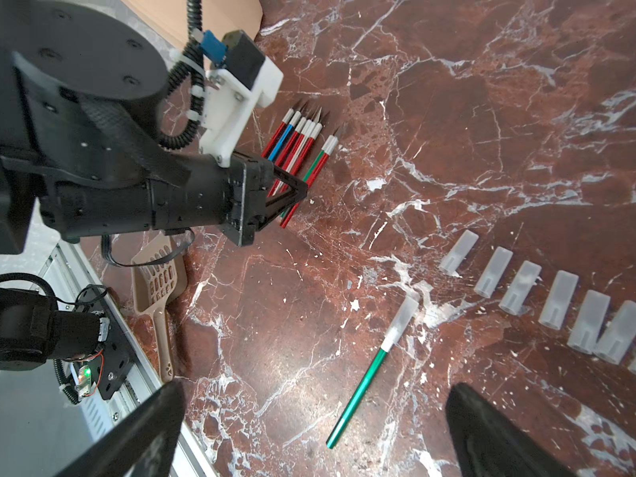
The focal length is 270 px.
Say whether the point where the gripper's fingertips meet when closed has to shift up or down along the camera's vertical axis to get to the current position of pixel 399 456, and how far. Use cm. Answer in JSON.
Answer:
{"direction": "down", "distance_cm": 11.4}

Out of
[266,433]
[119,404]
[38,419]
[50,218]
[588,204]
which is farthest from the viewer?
[38,419]

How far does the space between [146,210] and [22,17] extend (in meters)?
0.099

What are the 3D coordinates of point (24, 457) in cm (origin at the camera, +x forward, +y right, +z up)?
(42.1, -47.6, -33.1)

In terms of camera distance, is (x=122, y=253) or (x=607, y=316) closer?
(x=607, y=316)

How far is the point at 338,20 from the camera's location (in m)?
0.401

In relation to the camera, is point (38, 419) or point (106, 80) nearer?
point (106, 80)

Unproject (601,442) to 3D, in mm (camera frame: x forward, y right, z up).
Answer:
(176, 183, -123)

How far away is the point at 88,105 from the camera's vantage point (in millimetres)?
111

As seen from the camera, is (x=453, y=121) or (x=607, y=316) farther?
(x=453, y=121)

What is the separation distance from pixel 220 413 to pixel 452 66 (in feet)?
1.451

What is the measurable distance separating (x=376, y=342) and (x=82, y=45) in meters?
0.270

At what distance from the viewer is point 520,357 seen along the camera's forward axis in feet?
0.672

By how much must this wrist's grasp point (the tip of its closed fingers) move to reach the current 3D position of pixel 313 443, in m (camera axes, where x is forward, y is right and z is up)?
(0.153, -0.003, -0.126)

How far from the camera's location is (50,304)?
0.360m

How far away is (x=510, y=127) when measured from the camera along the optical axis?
0.837ft

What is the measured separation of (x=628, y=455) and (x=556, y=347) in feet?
0.203

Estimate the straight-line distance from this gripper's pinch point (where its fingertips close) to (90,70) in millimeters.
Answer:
157

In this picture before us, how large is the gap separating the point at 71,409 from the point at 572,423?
2.015 feet

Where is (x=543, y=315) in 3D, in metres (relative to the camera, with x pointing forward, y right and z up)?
(0.199, 0.165, -0.053)

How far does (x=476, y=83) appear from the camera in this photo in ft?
0.925

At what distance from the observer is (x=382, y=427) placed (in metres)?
0.229

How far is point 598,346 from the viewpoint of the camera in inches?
7.22

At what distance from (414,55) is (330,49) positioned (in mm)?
129

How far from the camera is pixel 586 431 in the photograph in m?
0.180

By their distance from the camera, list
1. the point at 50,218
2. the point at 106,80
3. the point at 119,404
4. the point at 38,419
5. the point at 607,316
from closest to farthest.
the point at 106,80 < the point at 50,218 < the point at 607,316 < the point at 119,404 < the point at 38,419

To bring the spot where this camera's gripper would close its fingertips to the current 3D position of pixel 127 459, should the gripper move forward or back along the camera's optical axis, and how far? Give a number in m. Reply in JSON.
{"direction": "back", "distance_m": 0.029}
